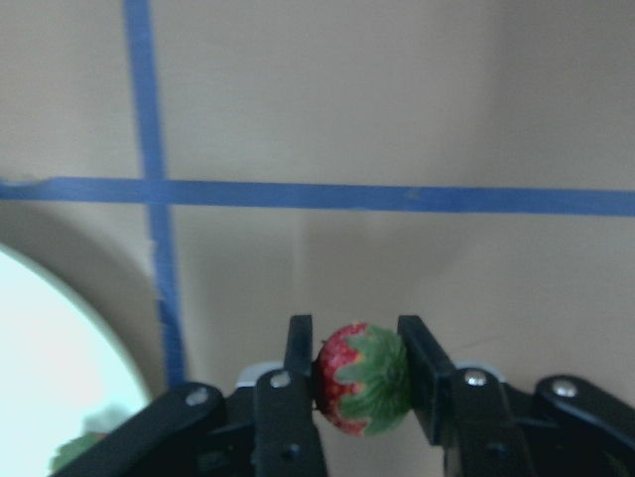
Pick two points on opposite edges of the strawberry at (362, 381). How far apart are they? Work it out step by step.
Real size ≈ 3.1 cm
Edges: (360, 323), (364, 435)
Apparent size = √((364 − 360)² + (435 − 323)²) = 112 px
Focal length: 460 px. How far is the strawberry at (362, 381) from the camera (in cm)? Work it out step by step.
Distance = focal length × real size / apparent size = 460 × 3.1 / 112 = 12.7 cm
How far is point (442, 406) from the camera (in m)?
0.115
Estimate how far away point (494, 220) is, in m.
0.180
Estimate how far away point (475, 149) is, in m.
0.172
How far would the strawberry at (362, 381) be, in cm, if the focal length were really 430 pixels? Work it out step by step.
Distance = focal length × real size / apparent size = 430 × 3.1 / 112 = 11.9 cm
